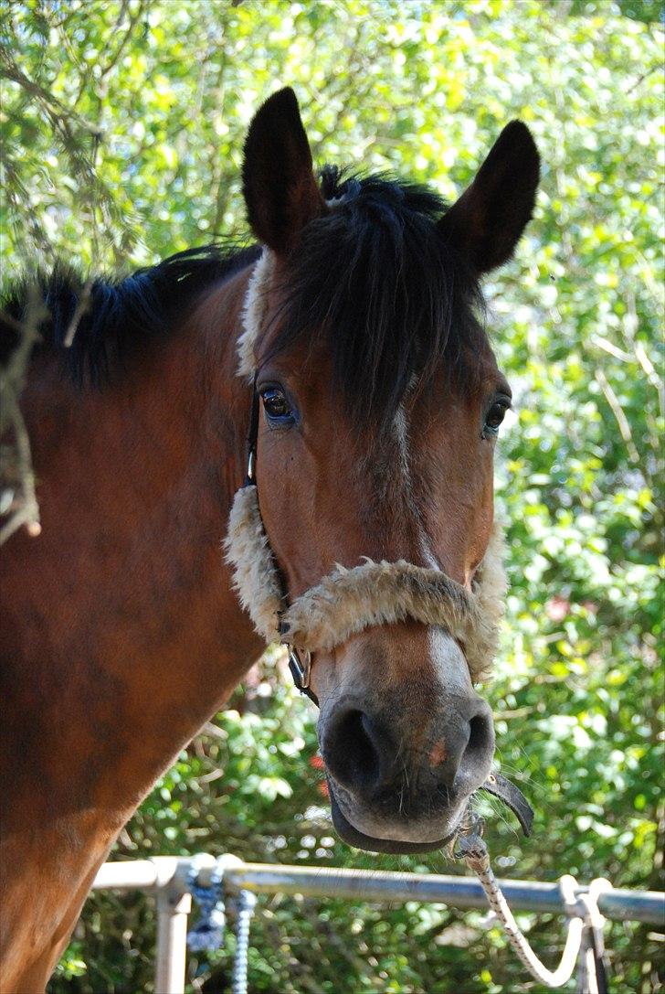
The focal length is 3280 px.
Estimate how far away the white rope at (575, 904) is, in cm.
306.7
